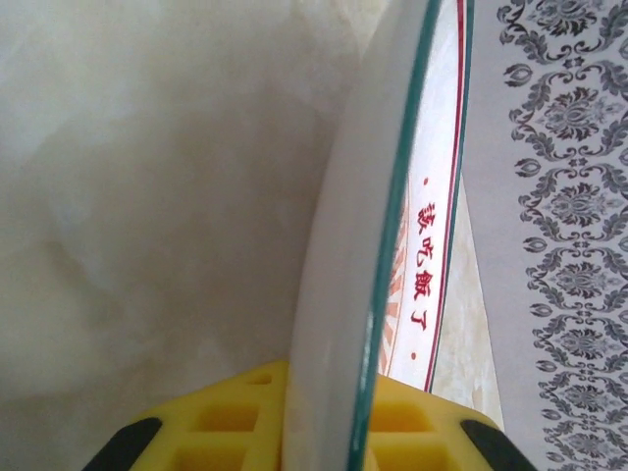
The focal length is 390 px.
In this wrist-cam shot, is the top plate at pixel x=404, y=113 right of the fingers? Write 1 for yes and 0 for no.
1
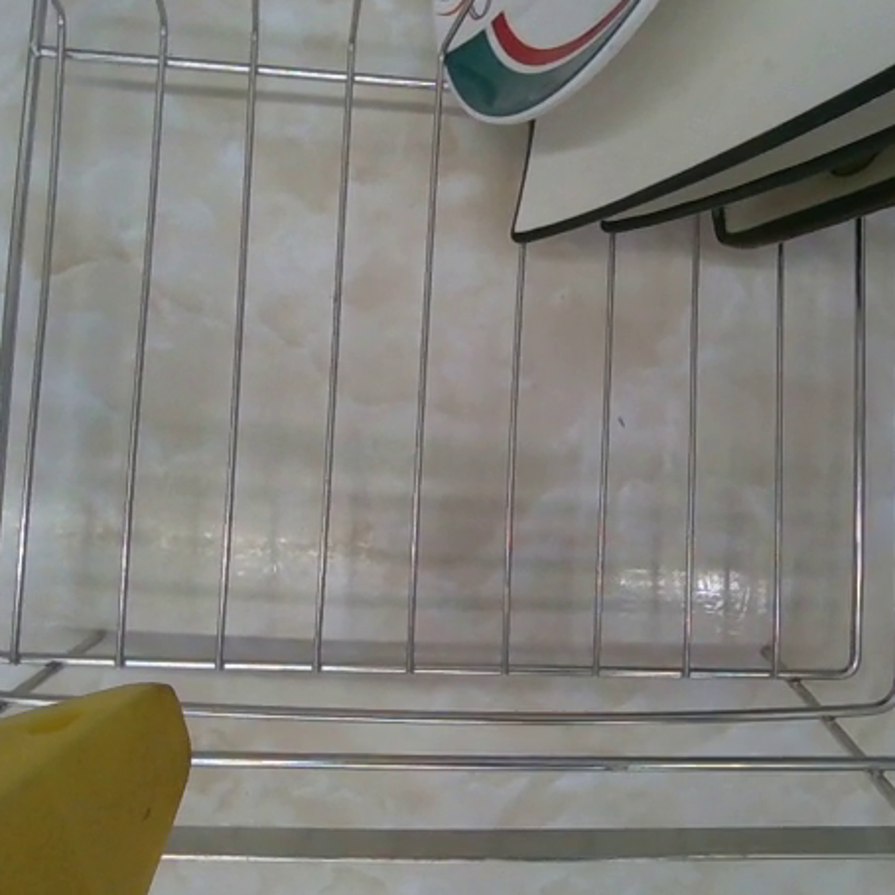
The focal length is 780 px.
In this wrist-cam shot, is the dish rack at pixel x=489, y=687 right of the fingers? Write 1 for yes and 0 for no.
0
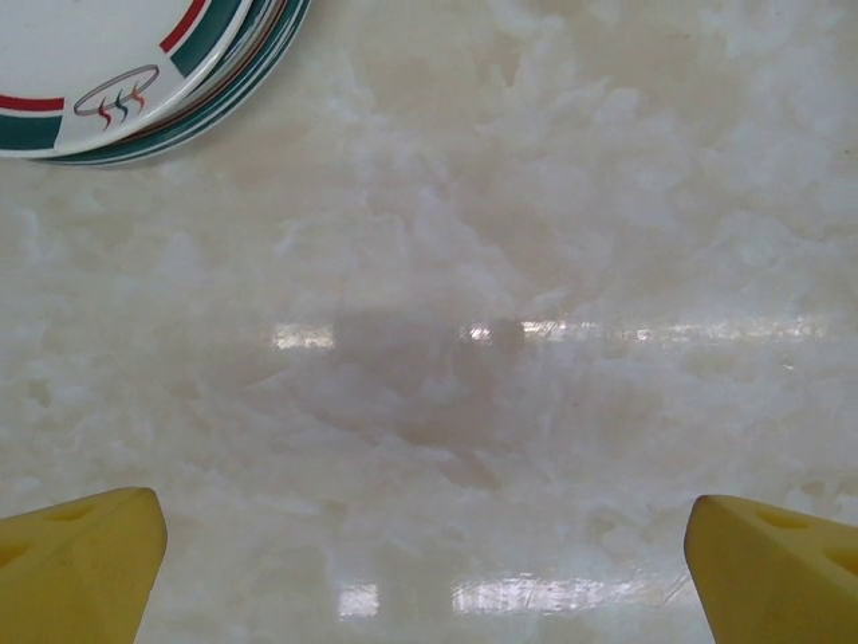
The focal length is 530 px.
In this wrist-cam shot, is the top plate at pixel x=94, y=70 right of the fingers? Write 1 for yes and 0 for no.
0
